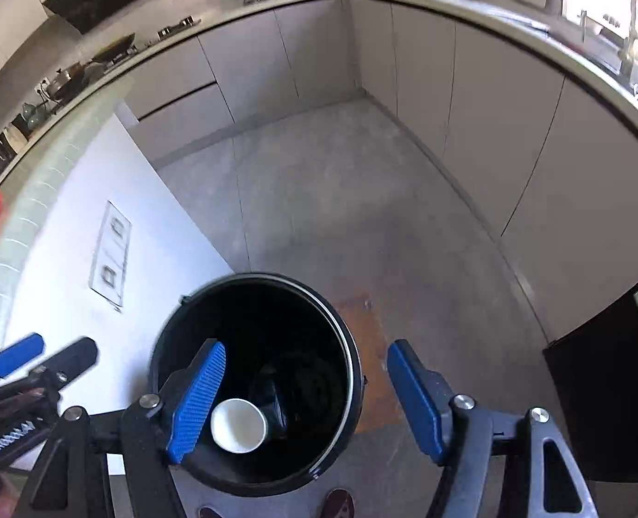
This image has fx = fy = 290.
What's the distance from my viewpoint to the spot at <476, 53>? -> I'd estimate 23.1 in.
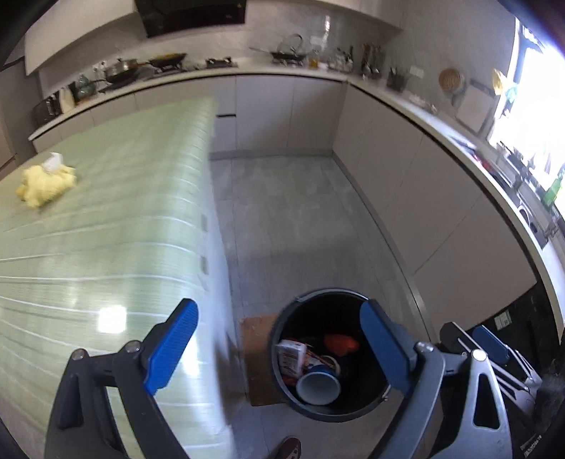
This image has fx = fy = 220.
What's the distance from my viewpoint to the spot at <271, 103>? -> I'd estimate 57.5 in.
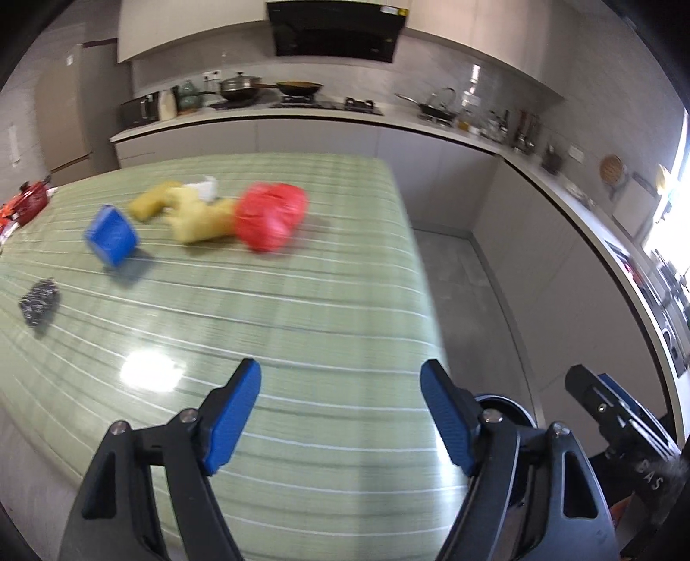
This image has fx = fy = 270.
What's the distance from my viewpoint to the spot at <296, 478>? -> I'd estimate 5.8 in.
